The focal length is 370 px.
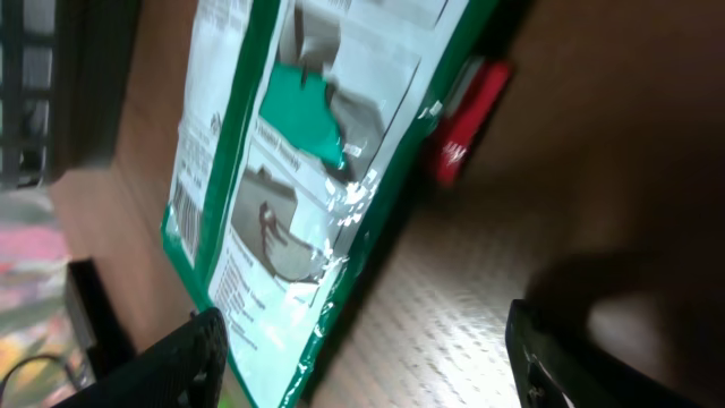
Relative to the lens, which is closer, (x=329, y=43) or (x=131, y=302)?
(x=329, y=43)

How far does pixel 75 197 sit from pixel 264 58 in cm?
39.5

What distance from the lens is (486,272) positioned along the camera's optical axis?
10.6 cm

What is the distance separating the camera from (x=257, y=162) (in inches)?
5.13

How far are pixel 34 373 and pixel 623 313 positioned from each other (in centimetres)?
113.2

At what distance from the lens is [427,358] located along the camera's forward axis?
121mm

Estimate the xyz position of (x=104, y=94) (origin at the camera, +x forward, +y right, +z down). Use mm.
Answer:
(270, -189, -80)

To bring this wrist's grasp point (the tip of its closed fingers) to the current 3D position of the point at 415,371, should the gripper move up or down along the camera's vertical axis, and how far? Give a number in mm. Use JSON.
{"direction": "down", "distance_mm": 23}

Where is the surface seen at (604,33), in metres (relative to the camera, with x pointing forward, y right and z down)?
(0.084, 0.056, -0.039)

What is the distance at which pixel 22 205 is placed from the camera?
676mm

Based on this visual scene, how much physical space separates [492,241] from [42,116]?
295 millimetres

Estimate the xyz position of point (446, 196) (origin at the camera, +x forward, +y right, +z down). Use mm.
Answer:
(112, 27, -2)

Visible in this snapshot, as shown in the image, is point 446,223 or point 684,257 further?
point 446,223

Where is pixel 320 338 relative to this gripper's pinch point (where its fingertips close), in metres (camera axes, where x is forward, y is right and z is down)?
(0.031, -0.013, 0.012)

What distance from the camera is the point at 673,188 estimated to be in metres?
0.078

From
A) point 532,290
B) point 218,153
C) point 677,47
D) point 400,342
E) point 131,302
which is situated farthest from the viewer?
point 131,302

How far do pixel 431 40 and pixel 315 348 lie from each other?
10.4cm

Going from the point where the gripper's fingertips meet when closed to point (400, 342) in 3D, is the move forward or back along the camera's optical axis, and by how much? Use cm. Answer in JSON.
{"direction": "forward", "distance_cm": 3.3}

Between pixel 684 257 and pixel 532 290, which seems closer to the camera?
pixel 684 257

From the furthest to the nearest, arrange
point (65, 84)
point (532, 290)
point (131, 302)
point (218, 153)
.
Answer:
point (131, 302) → point (65, 84) → point (218, 153) → point (532, 290)

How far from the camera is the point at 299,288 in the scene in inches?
4.92

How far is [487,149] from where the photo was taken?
0.339ft

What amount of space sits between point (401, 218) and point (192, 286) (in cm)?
13.7

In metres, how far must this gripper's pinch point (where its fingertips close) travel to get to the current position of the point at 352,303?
0.046

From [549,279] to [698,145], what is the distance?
0.140 ft

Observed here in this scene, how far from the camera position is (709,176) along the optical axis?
74 mm

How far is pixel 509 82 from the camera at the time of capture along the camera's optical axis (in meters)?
0.098
